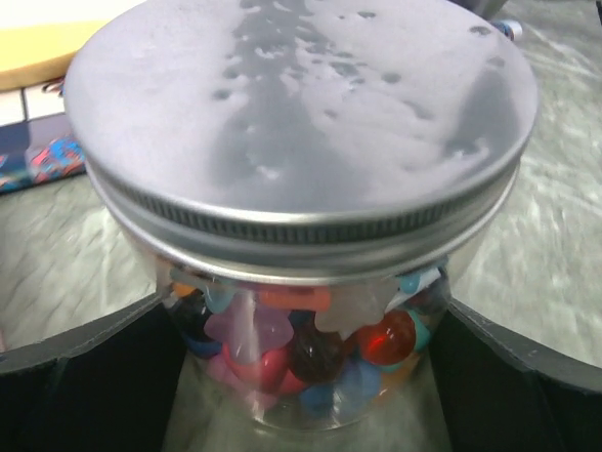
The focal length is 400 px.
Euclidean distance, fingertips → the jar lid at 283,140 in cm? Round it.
10 cm.
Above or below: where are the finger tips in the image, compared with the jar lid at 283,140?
Below.
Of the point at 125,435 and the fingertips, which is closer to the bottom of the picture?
The point at 125,435.
